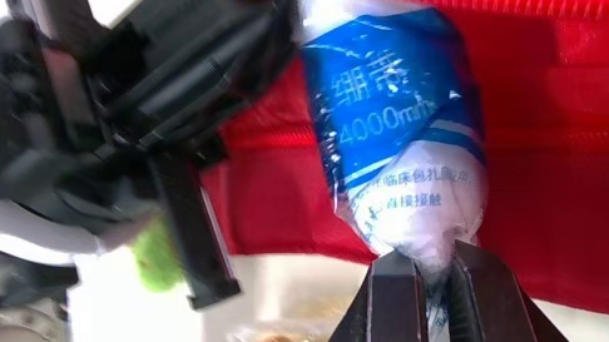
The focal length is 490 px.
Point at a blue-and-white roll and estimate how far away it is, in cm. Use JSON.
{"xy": [390, 122], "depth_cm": 9.3}
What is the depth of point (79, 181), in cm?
12.1
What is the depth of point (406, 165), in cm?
9.0
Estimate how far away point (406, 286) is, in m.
0.07
